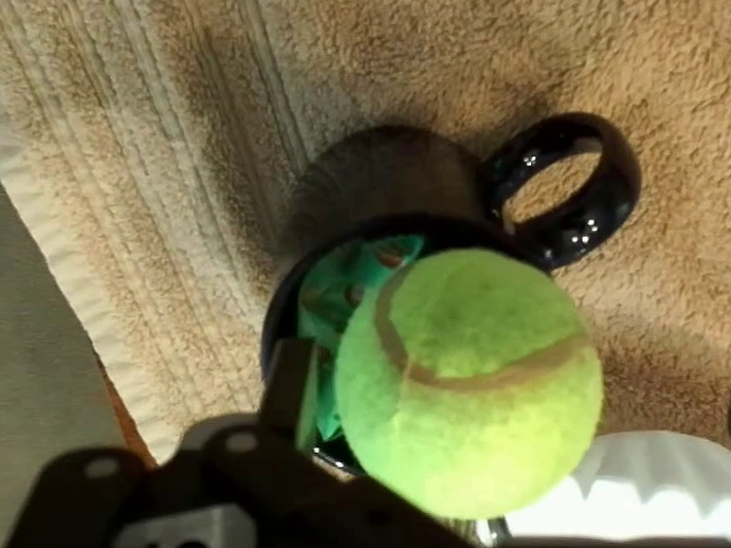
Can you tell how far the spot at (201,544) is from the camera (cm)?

About 11.4 cm.

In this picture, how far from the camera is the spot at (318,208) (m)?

Approximately 0.233 m.

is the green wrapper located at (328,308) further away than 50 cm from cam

no

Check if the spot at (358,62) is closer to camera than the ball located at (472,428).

no

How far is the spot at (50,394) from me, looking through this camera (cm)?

About 122.2 cm.

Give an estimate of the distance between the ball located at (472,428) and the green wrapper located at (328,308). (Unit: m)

My estimate is 0.068 m.

